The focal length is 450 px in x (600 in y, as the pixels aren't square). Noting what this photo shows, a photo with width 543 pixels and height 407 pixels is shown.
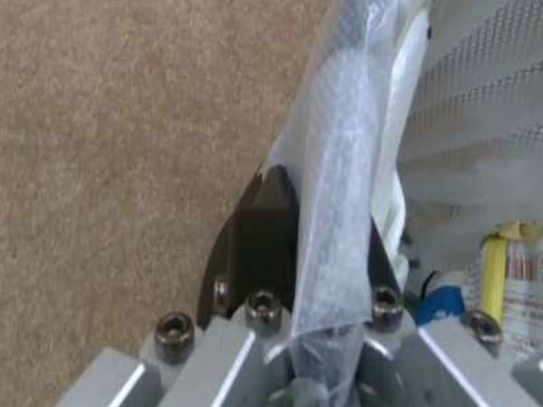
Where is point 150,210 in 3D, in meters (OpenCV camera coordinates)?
(-0.098, 0.004, 0.355)

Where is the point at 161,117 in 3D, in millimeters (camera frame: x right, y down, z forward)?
(-95, -56, 380)

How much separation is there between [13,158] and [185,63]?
155mm

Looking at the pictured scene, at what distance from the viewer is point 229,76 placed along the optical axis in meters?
0.408

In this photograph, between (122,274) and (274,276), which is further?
(122,274)

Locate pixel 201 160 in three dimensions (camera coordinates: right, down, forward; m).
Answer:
(-0.060, -0.028, 0.378)

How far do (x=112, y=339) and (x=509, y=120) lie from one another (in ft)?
0.893

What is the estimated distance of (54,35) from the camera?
1.232ft

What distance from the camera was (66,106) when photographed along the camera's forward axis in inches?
14.23

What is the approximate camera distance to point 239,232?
117mm

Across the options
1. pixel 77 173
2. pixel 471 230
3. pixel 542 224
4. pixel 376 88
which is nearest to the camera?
pixel 376 88

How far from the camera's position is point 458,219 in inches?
10.24

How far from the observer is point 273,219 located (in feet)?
0.390

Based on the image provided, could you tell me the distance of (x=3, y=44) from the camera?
0.362m

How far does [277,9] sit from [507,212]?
27.9cm

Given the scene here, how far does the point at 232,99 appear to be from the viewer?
15.83 inches

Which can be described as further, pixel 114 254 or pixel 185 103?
pixel 185 103

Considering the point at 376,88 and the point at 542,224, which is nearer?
the point at 376,88

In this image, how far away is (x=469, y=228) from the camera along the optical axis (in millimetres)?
256

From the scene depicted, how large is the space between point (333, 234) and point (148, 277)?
26.6cm

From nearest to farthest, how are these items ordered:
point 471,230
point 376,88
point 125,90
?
1. point 376,88
2. point 471,230
3. point 125,90

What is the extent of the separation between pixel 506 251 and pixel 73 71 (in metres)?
0.336
